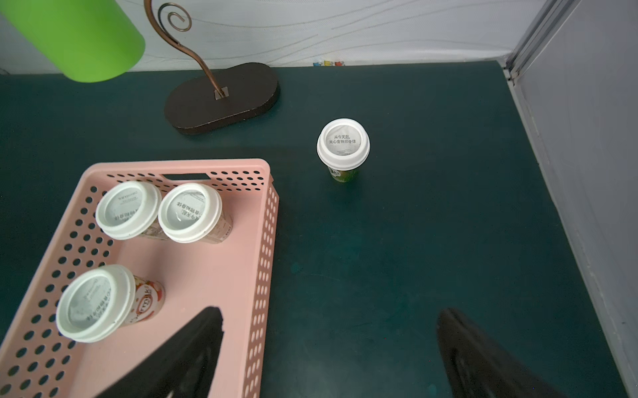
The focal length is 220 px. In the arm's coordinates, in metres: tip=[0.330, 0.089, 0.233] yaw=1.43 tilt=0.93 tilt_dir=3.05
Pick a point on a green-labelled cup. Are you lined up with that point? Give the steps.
Green-labelled cup: pixel (344, 143)
Spot straight below the gripper: (336, 316)
Error right in the picture ≈ 0.013 m
Error up in the picture ≈ 0.199 m
Picture right, in the arm's axes = (cos(yaw), sin(yaw)) = (cos(1.43), sin(1.43)) = (0.140, 0.990)
Picture up, in the arm's axes = (-sin(yaw), cos(yaw)) = (-0.990, 0.140)
Move = error right * picture right + error up * picture up = 0.013 * (0.140, 0.990) + 0.199 * (-0.990, 0.140) = (-0.195, 0.041) m
Target = tip + move = (0.330, 0.089) + (-0.195, 0.041) = (0.135, 0.130) m
Length of the move = sqrt((-0.195)^2 + 0.041^2) = 0.199 m
Lined up (within 0.02 m)? 0.199 >= 0.02, so no
